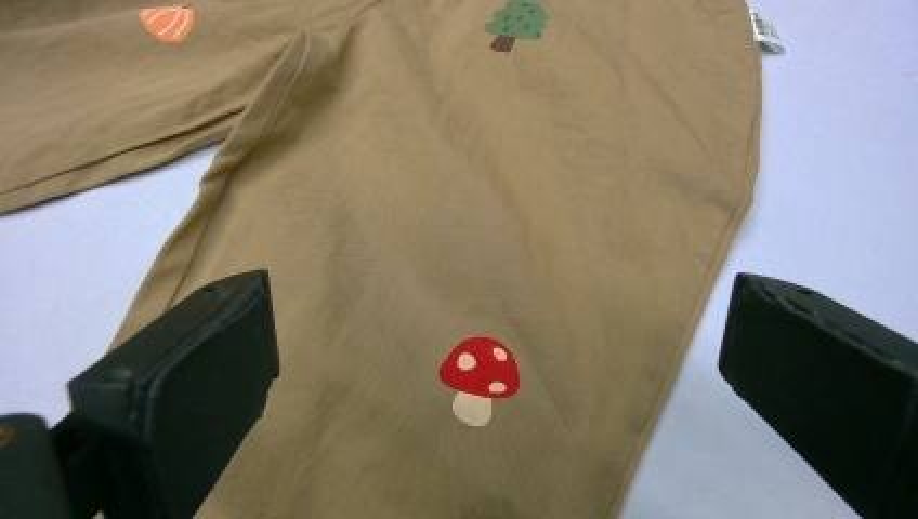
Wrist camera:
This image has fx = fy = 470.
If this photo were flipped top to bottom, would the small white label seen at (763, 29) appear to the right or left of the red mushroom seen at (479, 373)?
Right
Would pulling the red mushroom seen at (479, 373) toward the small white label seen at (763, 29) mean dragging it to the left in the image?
No
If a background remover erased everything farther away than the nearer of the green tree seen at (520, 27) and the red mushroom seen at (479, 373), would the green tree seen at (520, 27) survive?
No
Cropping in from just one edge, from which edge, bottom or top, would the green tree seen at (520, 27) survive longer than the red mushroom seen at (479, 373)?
Bottom
